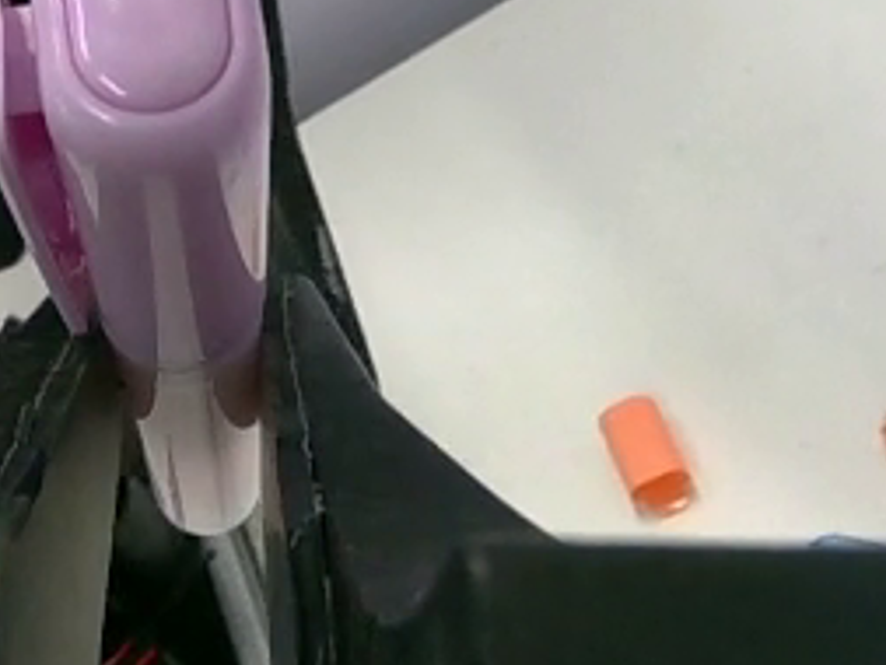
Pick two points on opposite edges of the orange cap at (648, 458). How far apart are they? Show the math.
True size ≈ 4.5 cm
Edges: (623, 400), (671, 512)
Apparent size = √((671 − 623)² + (512 − 400)²) = 122 px
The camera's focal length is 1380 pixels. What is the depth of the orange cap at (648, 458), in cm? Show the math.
Depth = focal length × true size / apparent size = 1380 × 4.5 / 122 = 50.9 cm
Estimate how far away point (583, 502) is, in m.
0.533
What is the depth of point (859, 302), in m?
0.538
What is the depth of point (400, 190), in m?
0.713
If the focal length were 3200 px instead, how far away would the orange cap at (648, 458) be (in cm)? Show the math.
Depth = focal length × true size / apparent size = 3200 × 4.5 / 122 = 118.0 cm
